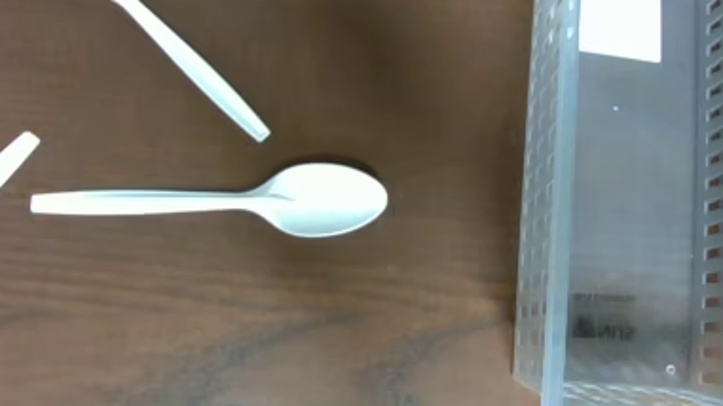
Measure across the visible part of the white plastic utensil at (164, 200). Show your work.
Real size ≈ 16.7 cm
Endpoints: (33, 200), (386, 200)
Apparent size = 386 − 33 = 353 px
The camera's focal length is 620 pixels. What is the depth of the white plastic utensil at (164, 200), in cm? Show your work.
Depth = focal length × real size / apparent size = 620 × 16.7 / 353 = 29.3 cm
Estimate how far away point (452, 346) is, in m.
0.32
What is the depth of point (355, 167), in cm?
32.2
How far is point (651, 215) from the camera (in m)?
0.35
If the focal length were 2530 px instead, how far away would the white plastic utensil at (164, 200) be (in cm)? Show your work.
Depth = focal length × real size / apparent size = 2530 × 16.7 / 353 = 119.7 cm
